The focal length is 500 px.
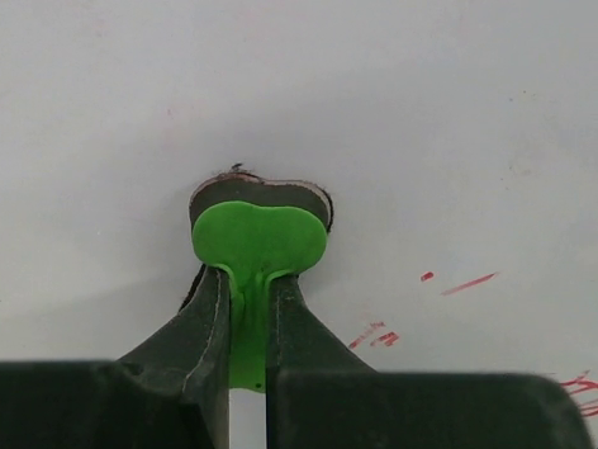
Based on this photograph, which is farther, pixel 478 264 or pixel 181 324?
pixel 478 264

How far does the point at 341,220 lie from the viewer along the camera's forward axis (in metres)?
0.134

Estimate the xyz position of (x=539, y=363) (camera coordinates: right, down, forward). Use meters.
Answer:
(0.082, 0.048, 0.174)

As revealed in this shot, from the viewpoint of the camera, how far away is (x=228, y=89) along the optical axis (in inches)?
4.22

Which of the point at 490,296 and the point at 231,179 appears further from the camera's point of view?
the point at 490,296

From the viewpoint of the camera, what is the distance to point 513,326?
164mm

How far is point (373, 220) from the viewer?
133 mm

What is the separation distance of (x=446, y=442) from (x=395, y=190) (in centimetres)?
10.0

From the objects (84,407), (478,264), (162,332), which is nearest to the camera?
(84,407)

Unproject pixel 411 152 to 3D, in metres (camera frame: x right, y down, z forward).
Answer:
(0.027, -0.018, 0.122)

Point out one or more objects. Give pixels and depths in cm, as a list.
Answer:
- green eraser [256,239]: 12.1 cm

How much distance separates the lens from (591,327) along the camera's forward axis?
16.4cm

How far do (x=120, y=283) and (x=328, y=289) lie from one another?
0.203 ft

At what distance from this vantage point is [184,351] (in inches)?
3.38

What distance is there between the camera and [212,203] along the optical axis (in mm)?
119

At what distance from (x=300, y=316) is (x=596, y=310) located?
108 millimetres

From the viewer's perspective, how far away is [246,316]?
12.6 centimetres

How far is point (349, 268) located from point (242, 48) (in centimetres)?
7.1
